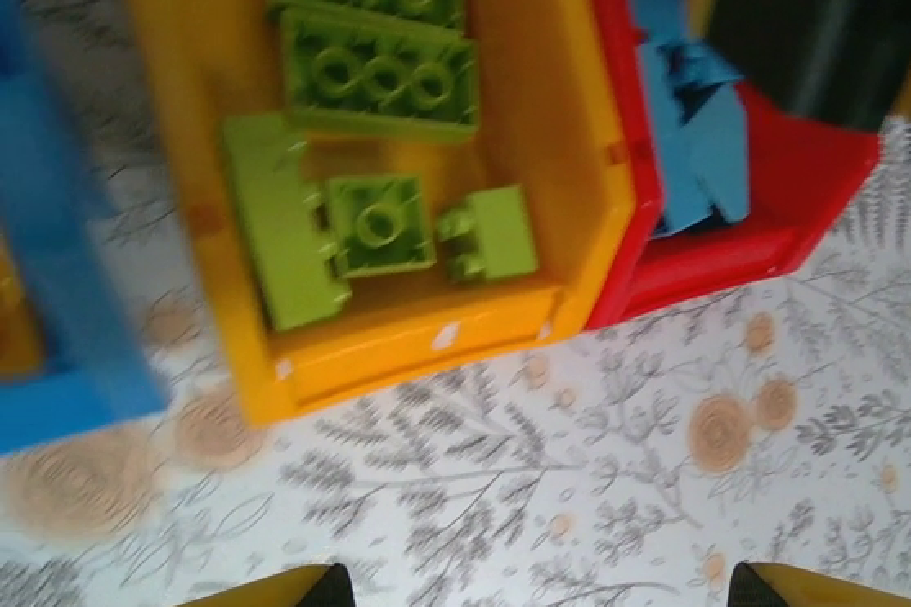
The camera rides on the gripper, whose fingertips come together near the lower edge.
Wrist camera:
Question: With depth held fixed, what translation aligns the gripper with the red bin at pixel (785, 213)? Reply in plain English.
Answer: About 10.8 centimeters right and 1.0 centimeters up.

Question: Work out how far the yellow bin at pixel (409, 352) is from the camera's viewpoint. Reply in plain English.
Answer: It's roughly 20.4 centimeters from the lens.

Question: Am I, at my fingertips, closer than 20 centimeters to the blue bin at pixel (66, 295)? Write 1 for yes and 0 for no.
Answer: 1

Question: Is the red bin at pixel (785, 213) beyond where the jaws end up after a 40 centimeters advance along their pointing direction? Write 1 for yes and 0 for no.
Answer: 0

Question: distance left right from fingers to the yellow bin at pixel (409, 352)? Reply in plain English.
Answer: Roughly 4.0 centimeters left for the yellow bin at pixel (409, 352).

